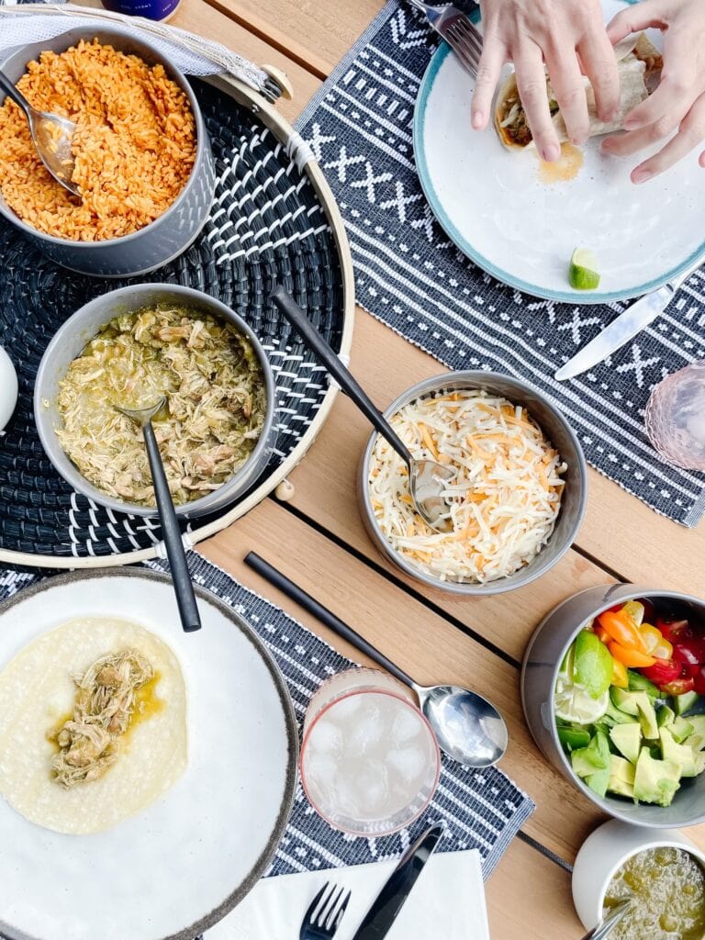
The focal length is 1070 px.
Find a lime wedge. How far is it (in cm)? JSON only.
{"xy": [592, 664], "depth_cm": 65.1}
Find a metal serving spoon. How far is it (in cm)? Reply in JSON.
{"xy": [436, 702], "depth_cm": 69.7}
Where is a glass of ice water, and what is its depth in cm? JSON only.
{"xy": [368, 755], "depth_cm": 68.2}
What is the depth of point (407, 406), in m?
0.67
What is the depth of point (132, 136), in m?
0.64
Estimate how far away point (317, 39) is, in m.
0.71
